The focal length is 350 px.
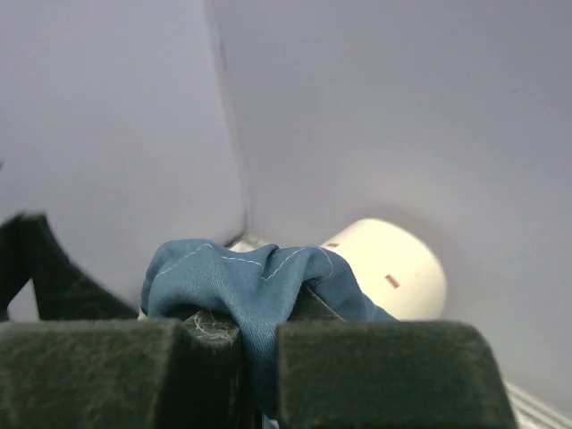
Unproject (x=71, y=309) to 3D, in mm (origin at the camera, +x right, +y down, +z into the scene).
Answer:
(-166, 72, 267)

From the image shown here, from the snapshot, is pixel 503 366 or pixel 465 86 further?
pixel 503 366

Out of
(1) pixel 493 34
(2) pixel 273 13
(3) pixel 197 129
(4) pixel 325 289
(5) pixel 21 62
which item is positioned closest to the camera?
(4) pixel 325 289

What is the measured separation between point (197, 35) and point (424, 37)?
43.8 cm

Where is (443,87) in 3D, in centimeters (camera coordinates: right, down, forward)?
(21.4, -17.7, 47.8)

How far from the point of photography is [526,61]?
0.404 metres

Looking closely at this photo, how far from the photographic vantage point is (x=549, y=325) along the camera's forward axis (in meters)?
0.540

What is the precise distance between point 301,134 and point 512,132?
36.4 cm

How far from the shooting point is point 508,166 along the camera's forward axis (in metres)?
0.471

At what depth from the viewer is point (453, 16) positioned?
43.1cm

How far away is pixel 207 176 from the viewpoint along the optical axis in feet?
2.727

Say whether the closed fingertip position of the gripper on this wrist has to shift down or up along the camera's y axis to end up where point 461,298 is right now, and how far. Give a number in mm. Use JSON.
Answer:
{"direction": "down", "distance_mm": 130}

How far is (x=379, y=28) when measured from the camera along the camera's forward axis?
497mm

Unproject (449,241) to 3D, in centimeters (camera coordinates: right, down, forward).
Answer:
(27.1, 4.3, 58.7)

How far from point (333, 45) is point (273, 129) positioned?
232mm

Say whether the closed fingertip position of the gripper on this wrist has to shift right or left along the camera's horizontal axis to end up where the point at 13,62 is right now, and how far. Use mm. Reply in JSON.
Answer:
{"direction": "left", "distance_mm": 378}

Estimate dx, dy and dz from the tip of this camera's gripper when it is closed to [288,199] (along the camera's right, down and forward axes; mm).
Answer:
(8, -56, 673)

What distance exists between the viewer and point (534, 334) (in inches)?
22.17

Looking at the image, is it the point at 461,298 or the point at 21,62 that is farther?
the point at 461,298

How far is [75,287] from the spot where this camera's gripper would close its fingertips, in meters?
0.198

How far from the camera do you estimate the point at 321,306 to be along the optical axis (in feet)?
0.292

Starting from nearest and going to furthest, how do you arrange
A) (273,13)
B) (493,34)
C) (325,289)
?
(325,289) < (493,34) < (273,13)

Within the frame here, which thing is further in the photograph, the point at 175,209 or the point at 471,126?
the point at 175,209

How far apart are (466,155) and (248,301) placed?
50.6 cm

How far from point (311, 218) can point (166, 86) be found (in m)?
0.404

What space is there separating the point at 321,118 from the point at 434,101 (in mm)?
210

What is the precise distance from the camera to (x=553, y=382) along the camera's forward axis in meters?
0.581
